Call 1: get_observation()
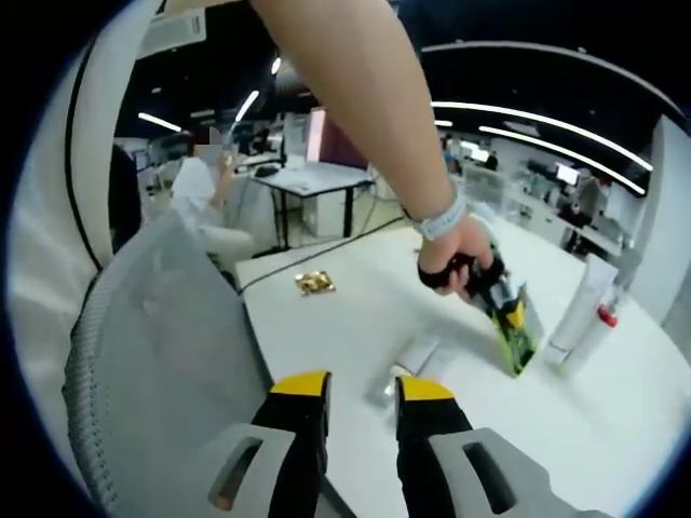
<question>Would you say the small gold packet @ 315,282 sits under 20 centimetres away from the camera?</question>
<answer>No</answer>
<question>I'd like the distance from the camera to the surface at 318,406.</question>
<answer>7.6 centimetres</answer>
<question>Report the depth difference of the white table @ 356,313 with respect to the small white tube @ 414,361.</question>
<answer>10.7 centimetres</answer>
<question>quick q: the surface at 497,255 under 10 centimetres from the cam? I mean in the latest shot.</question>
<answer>No</answer>
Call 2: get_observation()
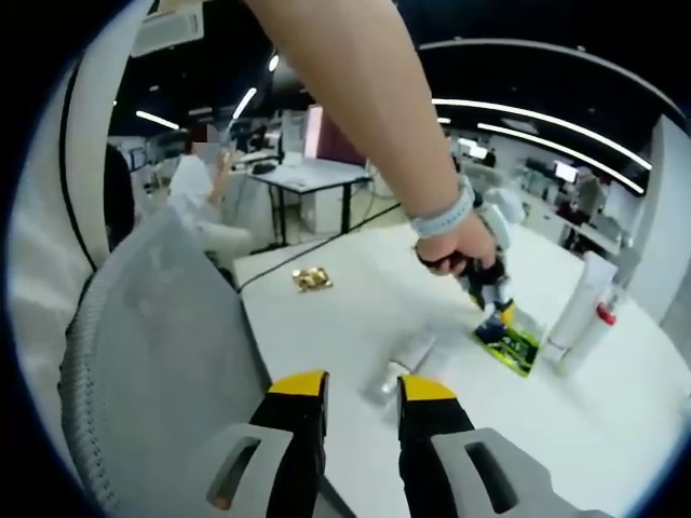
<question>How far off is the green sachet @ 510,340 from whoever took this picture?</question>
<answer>30.0 centimetres</answer>
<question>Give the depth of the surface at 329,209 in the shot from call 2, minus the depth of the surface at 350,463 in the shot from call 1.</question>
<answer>183.9 centimetres</answer>
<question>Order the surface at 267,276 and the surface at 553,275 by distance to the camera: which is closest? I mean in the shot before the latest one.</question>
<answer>The surface at 267,276</answer>
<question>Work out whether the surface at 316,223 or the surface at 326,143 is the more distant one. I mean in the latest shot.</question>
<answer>The surface at 316,223</answer>
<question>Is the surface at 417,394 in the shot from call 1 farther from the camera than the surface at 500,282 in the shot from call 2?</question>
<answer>No</answer>
